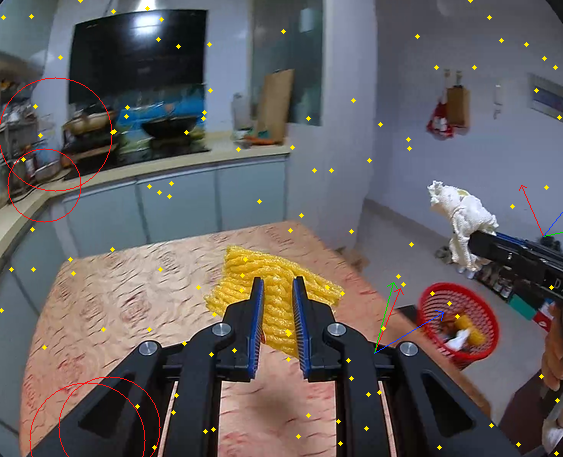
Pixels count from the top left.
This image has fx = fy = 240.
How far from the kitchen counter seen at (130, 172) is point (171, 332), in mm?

Approx. 774 millimeters

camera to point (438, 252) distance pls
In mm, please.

Approx. 1662 millimeters

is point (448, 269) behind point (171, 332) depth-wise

Yes

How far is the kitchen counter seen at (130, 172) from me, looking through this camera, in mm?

Approx. 803 millimeters

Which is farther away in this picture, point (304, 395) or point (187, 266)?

Point (187, 266)

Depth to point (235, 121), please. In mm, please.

Approx. 1450 millimeters

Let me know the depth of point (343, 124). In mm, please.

Approx. 936 millimeters

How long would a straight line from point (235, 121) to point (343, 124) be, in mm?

Approx. 818 millimeters

